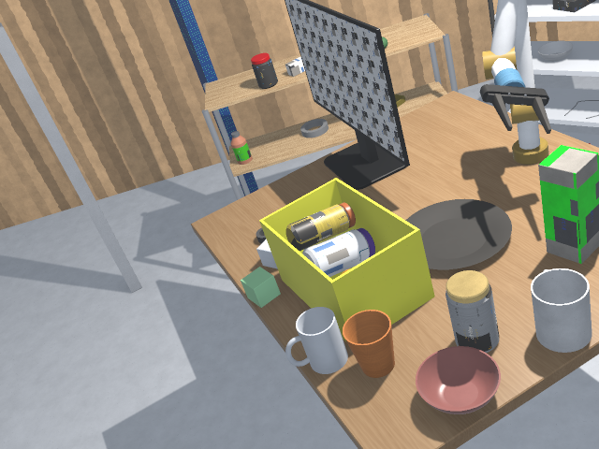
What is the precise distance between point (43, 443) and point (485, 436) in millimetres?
1555

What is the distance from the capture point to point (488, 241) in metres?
1.444

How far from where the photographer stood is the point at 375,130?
5.454 feet

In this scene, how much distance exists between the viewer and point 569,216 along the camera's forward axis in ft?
4.184

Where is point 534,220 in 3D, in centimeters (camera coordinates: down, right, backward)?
(-0.9, 50.7, -146.8)

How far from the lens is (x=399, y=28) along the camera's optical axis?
2507mm

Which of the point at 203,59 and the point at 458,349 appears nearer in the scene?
the point at 458,349

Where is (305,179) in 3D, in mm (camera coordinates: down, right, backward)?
(-126, 17, -1887)

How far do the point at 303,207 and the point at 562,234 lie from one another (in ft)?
1.744

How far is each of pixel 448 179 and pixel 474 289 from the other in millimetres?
593

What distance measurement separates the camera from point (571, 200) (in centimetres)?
125.0

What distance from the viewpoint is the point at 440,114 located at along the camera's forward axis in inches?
77.66

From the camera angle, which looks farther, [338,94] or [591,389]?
[591,389]

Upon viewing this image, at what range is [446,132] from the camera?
1879 millimetres

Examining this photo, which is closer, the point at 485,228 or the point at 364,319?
the point at 364,319

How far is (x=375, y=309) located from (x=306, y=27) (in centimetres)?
85.1

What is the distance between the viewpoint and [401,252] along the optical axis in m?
1.269
